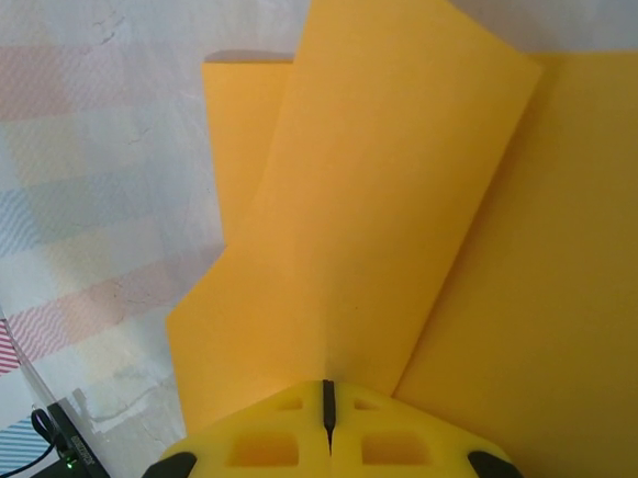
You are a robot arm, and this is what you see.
If I'm looking through this camera, how far away is the point at (281, 67)?
A) 2.9 inches B) 5.1 inches C) 9.2 inches
Answer:
A
Can you tell how far the point at (53, 182) is from the camera?
A) 2.3 inches B) 7.7 inches C) 4.2 inches
Answer:
B
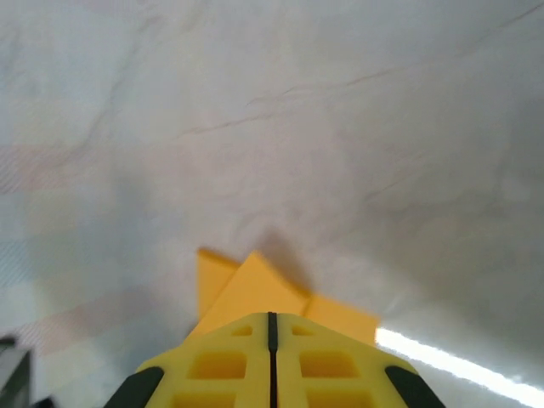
If I'm looking through this camera, how far away is the point at (194, 320)?
A) 7.1 inches B) 10.9 inches C) 4.6 inches D) 3.0 inches
Answer:
A
Can you tell how far the point at (490, 318) is from the camera?
A) 3.5 inches B) 1.9 inches
Answer:
A
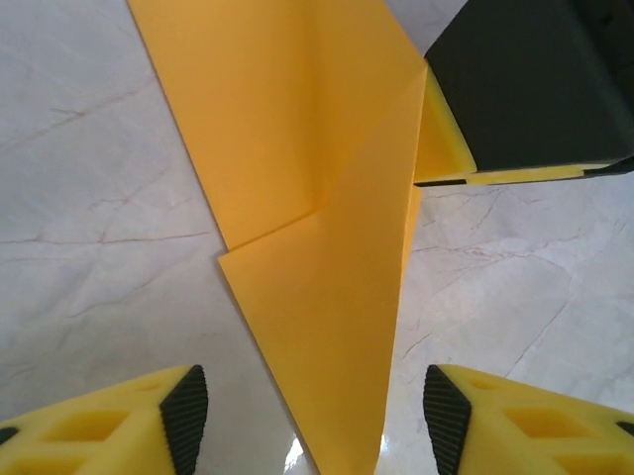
If I'm looking through this camera, how far away is the point at (407, 348)?
A) 5.9 inches B) 9.3 inches C) 3.7 inches D) 14.7 inches
Answer:
A
Can you tell how far the point at (450, 205) is from the camera?
A) 56.6 inches B) 7.2 inches C) 14.3 inches D) 28.4 inches
Answer:
B
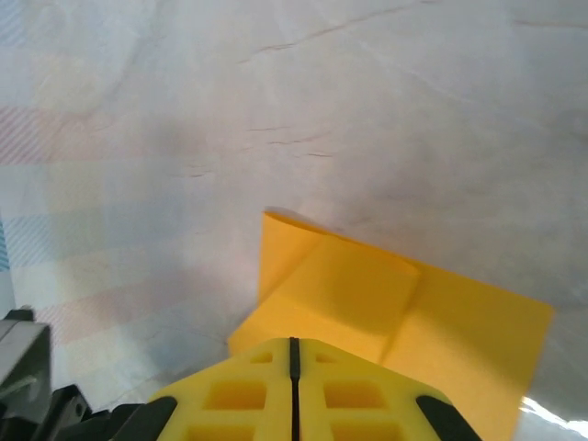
If I'm looking through this camera, how far away is the point at (346, 277)?
A) 2.4 inches B) 4.6 inches C) 0.6 inches D) 1.2 inches
Answer:
B
Can you tell how far the point at (567, 83) is from the camera?
A) 2.8 inches B) 1.1 inches C) 1.8 inches
Answer:
A
